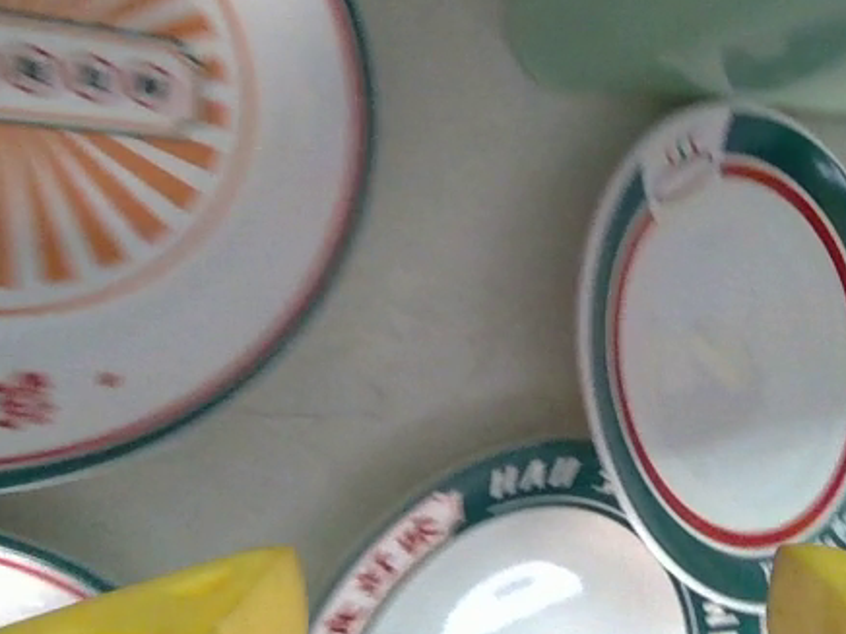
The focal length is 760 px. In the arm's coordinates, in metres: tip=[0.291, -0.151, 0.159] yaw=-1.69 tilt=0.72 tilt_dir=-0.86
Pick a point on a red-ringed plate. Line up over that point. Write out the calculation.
Red-ringed plate: at (746, 346)
Where the gripper would land: (282, 447)
Error right in the picture ≈ 0.175 m
Error up in the picture ≈ 0.026 m
Picture right, in the arm's axes = (cos(yaw), sin(yaw)) = (cos(-1.69), sin(-1.69)) = (-0.119, -0.993)
Picture up, in the arm's axes = (-sin(yaw), cos(yaw)) = (0.993, -0.119)
Move = error right × picture right + error up × picture up = 0.175 × (-0.119, -0.993) + 0.026 × (0.993, -0.119) = (0.005, -0.177) m
Goal = tip + move = (0.291, -0.151) + (0.005, -0.177) = (0.296, -0.328) m
Distance to move = √(0.005² + (-0.177)²) = 0.177 m
Lined up before moving (within 0.02 m)? 0.177 ≥ 0.02, so no
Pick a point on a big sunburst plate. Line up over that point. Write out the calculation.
Big sunburst plate: at (94, 159)
Where the gripper would land: (282, 447)
Error right in the picture ≈ -0.047 m
Error up in the picture ≈ 0.076 m
Picture right, in the arm's axes = (cos(yaw), sin(yaw)) = (cos(-1.69), sin(-1.69)) = (-0.119, -0.993)
Picture up, in the arm's axes = (-sin(yaw), cos(yaw)) = (0.993, -0.119)
Move = error right × picture right + error up × picture up = -0.047 × (-0.119, -0.993) + 0.076 × (0.993, -0.119) = (0.081, 0.038) m
Goal = tip + move = (0.291, -0.151) + (0.081, 0.038) = (0.372, -0.113) m
Distance to move = √(0.081² + 0.038²) = 0.089 m
Lined up before moving (within 0.02 m)? 0.089 ≥ 0.02, so no
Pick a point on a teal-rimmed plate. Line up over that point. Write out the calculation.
Teal-rimmed plate: at (522, 625)
Where the gripper would land: (282, 447)
Error right in the picture ≈ 0.076 m
Error up in the picture ≈ -0.062 m
Picture right, in the arm's axes = (cos(yaw), sin(yaw)) = (cos(-1.69), sin(-1.69)) = (-0.119, -0.993)
Picture up, in the arm's axes = (-sin(yaw), cos(yaw)) = (0.993, -0.119)
Move = error right × picture right + error up × picture up = 0.076 × (-0.119, -0.993) + (-0.062) × (0.993, -0.119) = (-0.071, -0.068) m
Goal = tip + move = (0.291, -0.151) + (-0.071, -0.068) = (0.220, -0.219) m
Distance to move = √((-0.071)² + (-0.068)²) = 0.098 m
Lined up before moving (within 0.02 m)? 0.098 ≥ 0.02, so no
